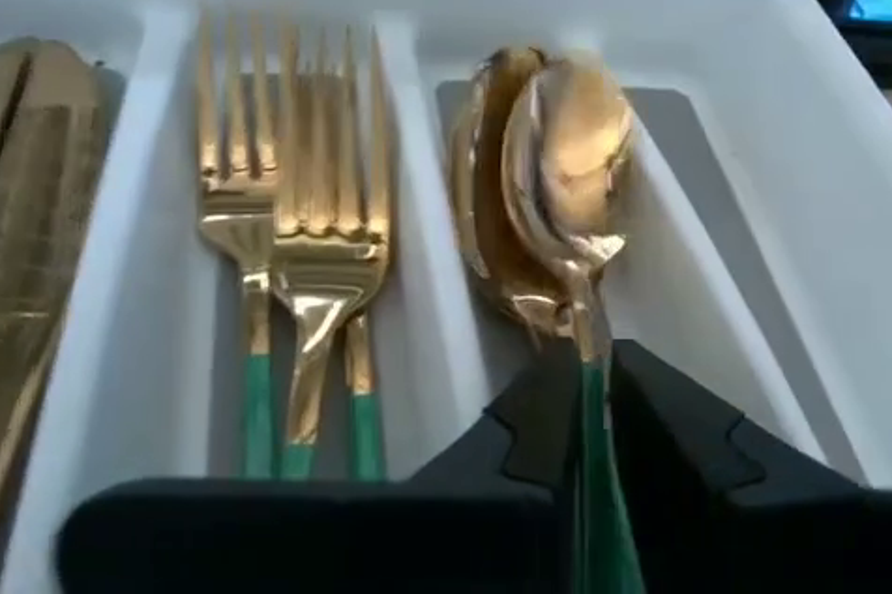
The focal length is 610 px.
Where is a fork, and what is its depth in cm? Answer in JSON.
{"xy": [332, 227], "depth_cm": 12.8}
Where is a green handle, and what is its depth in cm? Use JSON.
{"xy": [366, 407], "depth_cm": 11.8}
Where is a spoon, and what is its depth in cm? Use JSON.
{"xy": [570, 128], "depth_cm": 13.6}
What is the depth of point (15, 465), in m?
0.102
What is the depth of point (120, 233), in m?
0.113
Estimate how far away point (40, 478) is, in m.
0.088
